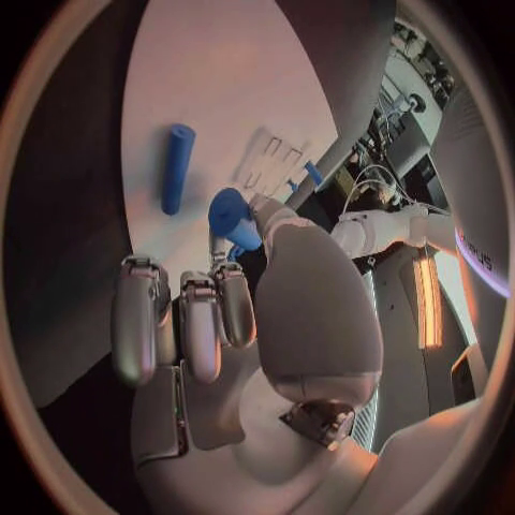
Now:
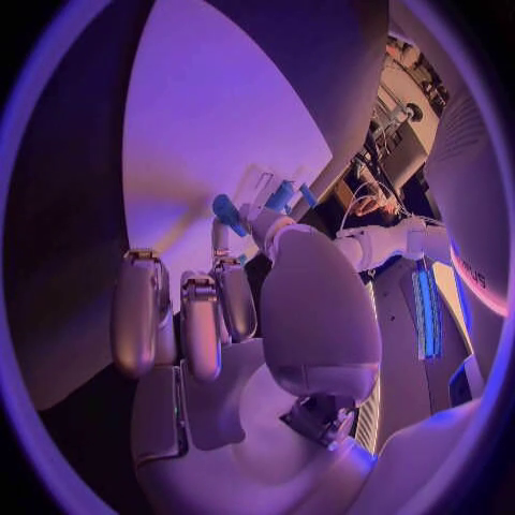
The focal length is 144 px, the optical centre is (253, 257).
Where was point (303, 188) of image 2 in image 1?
[308, 165]
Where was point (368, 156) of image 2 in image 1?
[371, 142]
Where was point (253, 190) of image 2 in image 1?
[262, 155]
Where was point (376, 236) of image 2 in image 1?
[378, 221]
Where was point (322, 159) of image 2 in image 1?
[328, 137]
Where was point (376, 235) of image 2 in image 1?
[378, 220]
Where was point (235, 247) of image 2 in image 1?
hidden
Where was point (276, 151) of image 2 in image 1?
[285, 118]
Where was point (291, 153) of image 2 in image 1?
[299, 124]
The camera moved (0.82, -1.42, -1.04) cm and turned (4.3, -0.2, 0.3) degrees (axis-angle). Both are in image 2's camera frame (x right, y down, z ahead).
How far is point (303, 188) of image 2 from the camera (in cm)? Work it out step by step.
Same point in image 1: (308, 165)
Lens distortion: too large to triangulate
Depth ≈ 26.5 cm
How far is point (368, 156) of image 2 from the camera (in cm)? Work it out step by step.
Same point in image 1: (371, 142)
Lens distortion: too large to triangulate
Depth ≈ 56.6 cm
